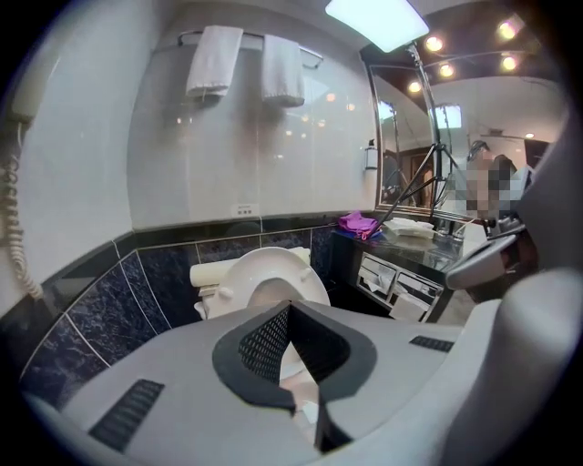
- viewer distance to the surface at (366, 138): 63.5 cm
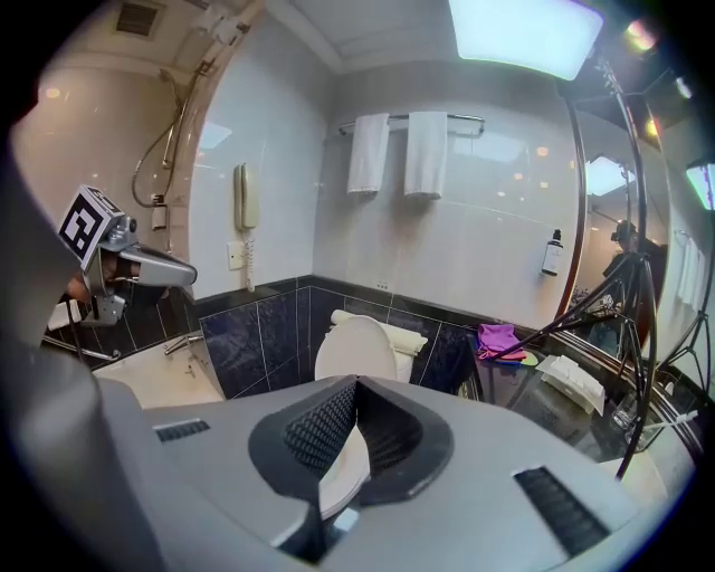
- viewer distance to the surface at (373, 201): 68.2 cm
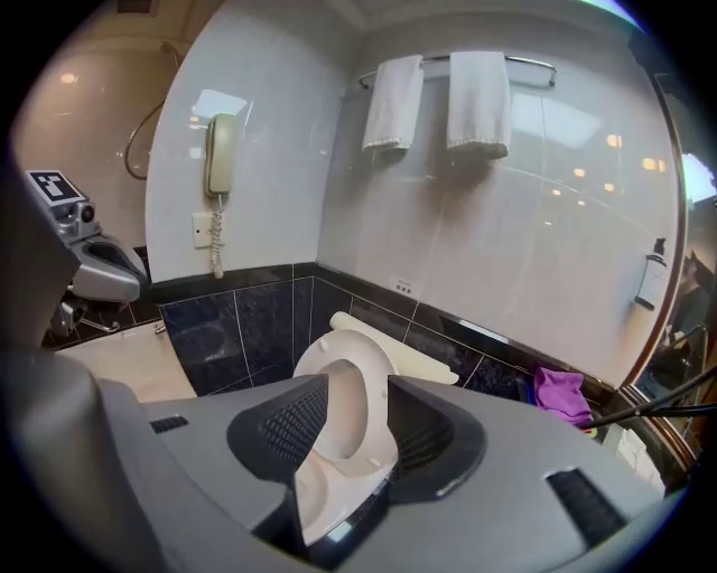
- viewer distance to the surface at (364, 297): 59.6 cm
